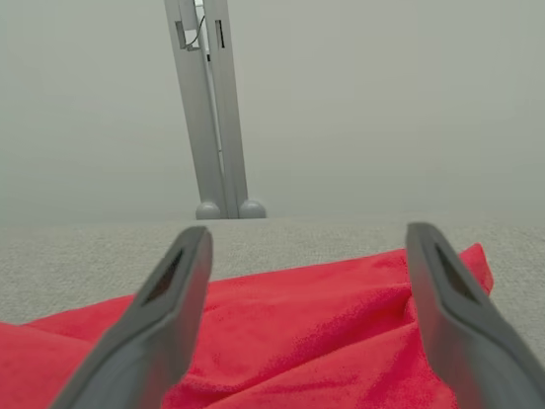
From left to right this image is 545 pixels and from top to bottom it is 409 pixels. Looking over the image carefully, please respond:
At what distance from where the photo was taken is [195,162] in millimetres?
729

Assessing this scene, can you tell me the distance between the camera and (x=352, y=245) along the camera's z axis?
384 millimetres

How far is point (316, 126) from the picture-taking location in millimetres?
681

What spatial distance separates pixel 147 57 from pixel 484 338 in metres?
0.656

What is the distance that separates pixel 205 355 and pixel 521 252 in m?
0.254

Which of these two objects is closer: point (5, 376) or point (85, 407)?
point (85, 407)

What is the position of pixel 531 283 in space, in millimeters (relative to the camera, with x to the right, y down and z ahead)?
(175, 53, 322)

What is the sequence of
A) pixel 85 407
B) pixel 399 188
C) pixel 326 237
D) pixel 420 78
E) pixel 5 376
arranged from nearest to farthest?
pixel 85 407 < pixel 5 376 < pixel 326 237 < pixel 420 78 < pixel 399 188

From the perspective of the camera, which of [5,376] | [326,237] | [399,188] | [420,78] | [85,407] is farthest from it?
[399,188]

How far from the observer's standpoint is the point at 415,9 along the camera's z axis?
0.600 m

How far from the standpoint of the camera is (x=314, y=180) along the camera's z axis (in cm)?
71.8

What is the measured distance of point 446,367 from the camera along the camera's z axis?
0.085 metres

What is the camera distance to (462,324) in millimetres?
80

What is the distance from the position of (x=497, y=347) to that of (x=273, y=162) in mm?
646

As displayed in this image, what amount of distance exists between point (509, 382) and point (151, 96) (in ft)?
2.206

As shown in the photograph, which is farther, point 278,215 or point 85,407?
point 278,215

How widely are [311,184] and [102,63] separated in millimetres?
337

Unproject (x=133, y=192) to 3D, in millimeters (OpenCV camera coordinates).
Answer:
(-213, -19, 757)

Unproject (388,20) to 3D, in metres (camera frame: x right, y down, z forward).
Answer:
(0.147, -0.234, 0.610)

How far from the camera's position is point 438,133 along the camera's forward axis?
2.188 feet

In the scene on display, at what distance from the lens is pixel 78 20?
0.647 meters

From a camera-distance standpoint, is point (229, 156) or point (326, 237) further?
point (229, 156)

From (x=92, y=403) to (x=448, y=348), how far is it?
57 millimetres
